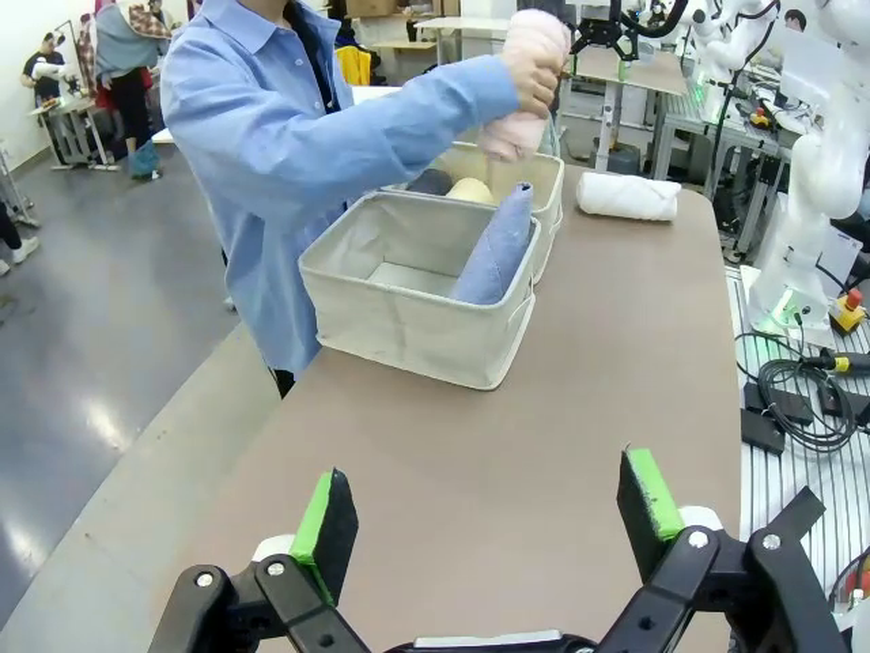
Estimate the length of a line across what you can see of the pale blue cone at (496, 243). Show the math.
Actual size ≈ 6.0 cm
Endpoints: (481, 236), (523, 257)
Size in the image = √((523 - 481)² + (257 - 236)²) = 47 px
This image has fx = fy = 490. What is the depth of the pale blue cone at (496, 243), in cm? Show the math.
Distance = focal length · actual size / size in the image = 490 · 6.0 / 47 = 62.6 cm
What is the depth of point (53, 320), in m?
2.211
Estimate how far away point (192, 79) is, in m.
0.480
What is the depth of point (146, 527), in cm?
135.5
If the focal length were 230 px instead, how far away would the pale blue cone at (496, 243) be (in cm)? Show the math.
Distance = focal length · actual size / size in the image = 230 · 6.0 / 47 = 29.4 cm
